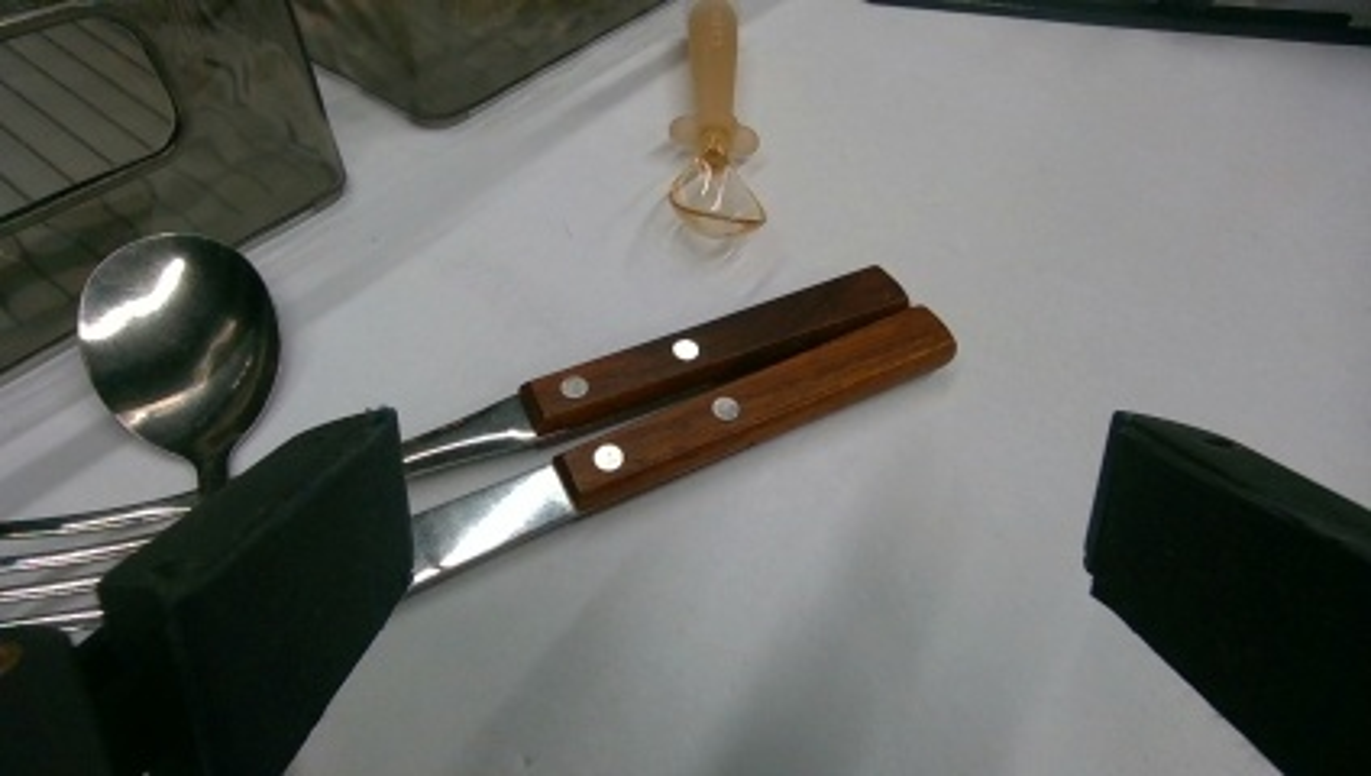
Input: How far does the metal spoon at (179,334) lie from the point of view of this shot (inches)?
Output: 5.7 inches
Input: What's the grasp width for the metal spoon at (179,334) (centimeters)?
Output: 4.5 centimeters
